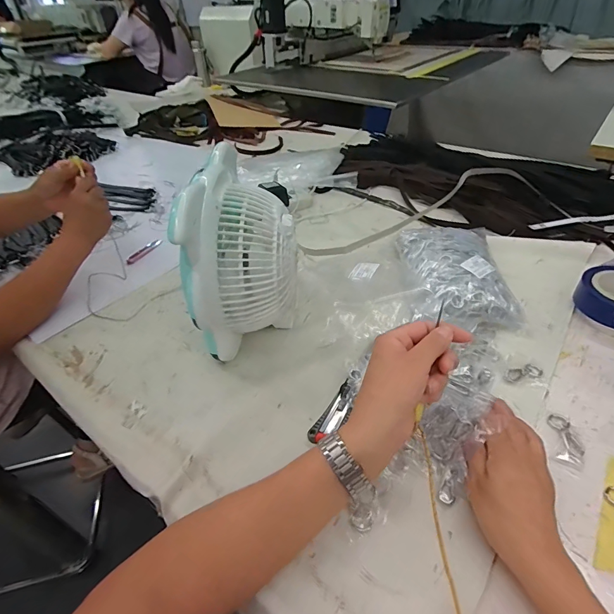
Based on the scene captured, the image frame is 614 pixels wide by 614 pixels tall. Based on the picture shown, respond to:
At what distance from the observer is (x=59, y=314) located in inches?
25.59

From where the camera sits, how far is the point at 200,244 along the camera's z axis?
434 mm

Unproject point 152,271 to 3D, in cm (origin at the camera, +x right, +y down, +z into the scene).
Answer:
(-31.0, -7.2, 76.5)

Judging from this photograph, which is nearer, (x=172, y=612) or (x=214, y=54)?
(x=172, y=612)

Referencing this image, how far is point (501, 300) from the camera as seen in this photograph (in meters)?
0.59

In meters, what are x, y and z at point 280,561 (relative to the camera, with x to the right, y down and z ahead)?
(-0.024, 0.226, 0.339)

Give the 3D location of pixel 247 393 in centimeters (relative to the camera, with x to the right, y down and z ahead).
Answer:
(-8.0, 11.5, 50.8)

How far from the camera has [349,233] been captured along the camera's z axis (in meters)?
0.84

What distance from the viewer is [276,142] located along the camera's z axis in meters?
1.36

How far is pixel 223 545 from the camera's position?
1.047ft

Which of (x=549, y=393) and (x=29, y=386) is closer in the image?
(x=549, y=393)

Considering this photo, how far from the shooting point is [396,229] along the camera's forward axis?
2.607 feet

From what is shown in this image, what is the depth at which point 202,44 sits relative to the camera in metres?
2.08

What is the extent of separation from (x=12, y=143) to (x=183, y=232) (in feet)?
4.59

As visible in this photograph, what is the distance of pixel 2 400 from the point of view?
0.69 metres

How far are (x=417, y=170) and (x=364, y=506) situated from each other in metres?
0.85

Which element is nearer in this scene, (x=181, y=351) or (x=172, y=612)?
(x=172, y=612)

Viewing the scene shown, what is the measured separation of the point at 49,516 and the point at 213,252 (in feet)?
3.90

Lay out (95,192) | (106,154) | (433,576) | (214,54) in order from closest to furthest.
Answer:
(433,576)
(95,192)
(106,154)
(214,54)

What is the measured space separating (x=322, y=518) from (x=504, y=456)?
192 mm

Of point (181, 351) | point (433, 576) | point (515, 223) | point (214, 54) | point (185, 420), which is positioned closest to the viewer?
point (433, 576)

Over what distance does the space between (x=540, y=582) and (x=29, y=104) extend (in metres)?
2.81

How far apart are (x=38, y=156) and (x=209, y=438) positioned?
1295 millimetres
